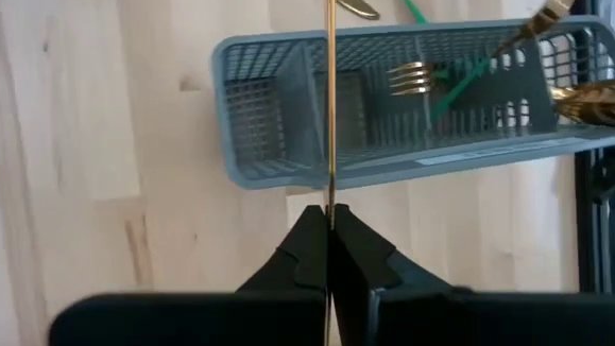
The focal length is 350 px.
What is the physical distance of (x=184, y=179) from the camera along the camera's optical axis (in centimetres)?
33.1

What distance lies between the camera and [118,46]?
0.311m

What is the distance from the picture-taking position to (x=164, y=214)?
327mm

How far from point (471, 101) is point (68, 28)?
0.386m

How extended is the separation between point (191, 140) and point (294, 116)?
0.113 m

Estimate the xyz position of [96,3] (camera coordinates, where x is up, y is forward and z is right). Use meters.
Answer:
(0.155, 0.304, -0.193)

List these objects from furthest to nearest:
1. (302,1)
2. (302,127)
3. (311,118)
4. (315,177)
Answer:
(302,1) → (302,127) → (311,118) → (315,177)

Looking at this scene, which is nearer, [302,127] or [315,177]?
[315,177]

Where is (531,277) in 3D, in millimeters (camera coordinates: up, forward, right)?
(-131, 446, 281)

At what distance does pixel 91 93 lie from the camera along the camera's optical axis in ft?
1.008

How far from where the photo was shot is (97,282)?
31.0 centimetres

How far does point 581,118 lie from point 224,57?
0.830 feet

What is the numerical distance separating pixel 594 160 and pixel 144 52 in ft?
1.755

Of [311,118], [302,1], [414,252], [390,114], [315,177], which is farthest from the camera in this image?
[414,252]

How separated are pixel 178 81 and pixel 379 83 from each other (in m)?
0.191

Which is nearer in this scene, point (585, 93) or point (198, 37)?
point (585, 93)

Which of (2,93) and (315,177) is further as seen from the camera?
(2,93)

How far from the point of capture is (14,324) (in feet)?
0.963

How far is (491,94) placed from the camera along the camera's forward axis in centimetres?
32.4

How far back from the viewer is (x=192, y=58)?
0.328 metres

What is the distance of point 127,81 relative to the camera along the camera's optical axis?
0.315 meters

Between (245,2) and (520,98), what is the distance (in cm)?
26.6

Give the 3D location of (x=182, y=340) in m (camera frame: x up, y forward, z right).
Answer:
(-0.017, 0.035, -0.013)
